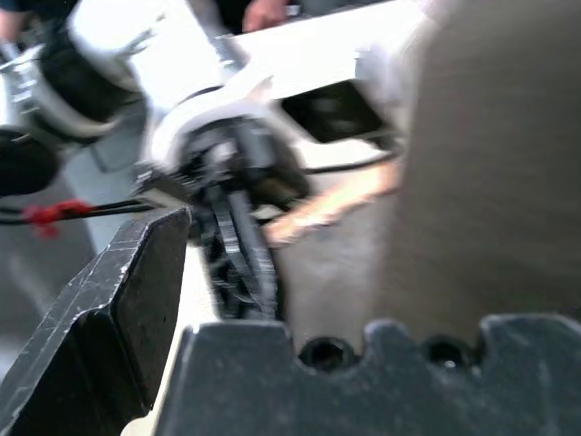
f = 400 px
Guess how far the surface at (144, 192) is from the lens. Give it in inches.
6.0 inches, roughly.
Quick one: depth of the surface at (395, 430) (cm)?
Close to 3.7 centimetres.
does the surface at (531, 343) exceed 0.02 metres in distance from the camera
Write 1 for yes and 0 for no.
1
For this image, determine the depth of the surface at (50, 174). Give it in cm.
The surface at (50, 174) sits about 26.5 centimetres away.
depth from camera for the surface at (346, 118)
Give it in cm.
It's roughly 16.1 centimetres from the lens.
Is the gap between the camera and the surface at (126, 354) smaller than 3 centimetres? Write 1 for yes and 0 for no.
0
